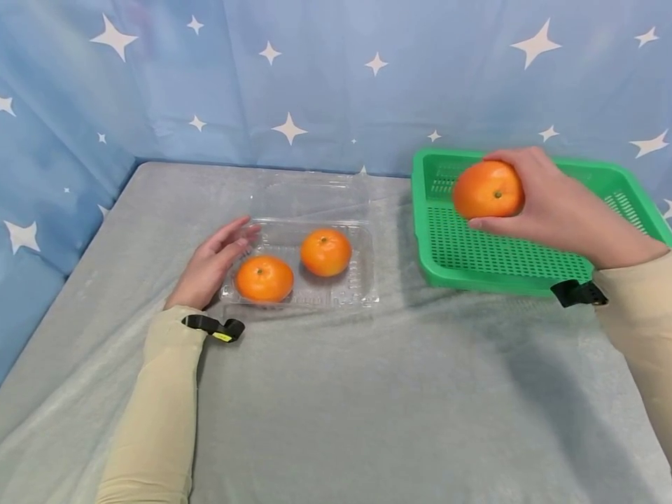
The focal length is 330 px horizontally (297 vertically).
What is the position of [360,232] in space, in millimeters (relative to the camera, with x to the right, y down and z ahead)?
(39, -35, 537)

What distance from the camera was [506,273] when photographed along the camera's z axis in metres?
0.440

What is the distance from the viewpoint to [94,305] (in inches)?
18.32

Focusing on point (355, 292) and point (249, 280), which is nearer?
point (249, 280)

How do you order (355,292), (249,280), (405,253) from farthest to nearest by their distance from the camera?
(405,253), (355,292), (249,280)

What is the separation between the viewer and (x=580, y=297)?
317 millimetres

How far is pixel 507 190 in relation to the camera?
0.332 meters

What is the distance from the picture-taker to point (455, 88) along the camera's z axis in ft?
1.647

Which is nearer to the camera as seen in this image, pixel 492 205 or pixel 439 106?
pixel 492 205

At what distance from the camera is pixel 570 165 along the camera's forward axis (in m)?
0.556

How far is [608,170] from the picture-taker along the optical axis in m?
0.529

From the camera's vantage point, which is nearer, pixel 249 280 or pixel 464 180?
pixel 464 180

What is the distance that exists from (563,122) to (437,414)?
1.741 ft

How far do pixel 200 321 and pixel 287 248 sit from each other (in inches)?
7.49

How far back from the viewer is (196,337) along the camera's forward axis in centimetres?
38.9

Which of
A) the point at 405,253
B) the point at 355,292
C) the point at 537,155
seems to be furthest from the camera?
the point at 405,253

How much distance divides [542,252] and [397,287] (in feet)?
0.679

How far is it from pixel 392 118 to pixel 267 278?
0.359 m

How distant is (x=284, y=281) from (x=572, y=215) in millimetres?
330

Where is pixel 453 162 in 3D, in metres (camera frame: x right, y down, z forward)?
(0.193, -0.162, 0.543)

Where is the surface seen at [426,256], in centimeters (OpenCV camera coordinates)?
(11.4, 0.6, 42.0)

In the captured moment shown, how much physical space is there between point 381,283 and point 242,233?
8.91 inches

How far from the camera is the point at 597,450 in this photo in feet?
1.295
